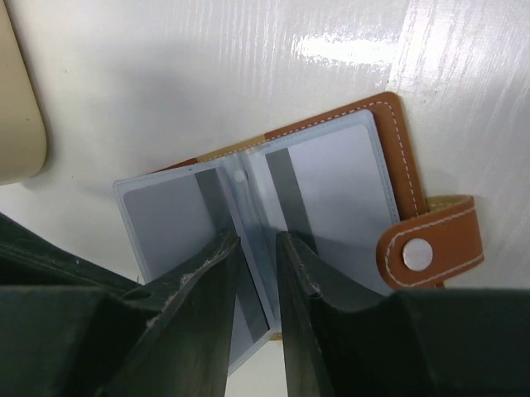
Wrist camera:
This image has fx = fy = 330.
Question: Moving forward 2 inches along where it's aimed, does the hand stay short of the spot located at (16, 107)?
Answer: Yes.

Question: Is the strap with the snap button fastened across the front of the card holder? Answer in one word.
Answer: No

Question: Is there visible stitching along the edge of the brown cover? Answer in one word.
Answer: Yes

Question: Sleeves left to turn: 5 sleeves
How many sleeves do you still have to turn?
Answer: 5 sleeves

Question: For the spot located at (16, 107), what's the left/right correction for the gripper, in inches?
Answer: Left by 7.0 inches.

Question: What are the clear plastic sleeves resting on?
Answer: The clear plastic sleeves are on top of the open brown cover.

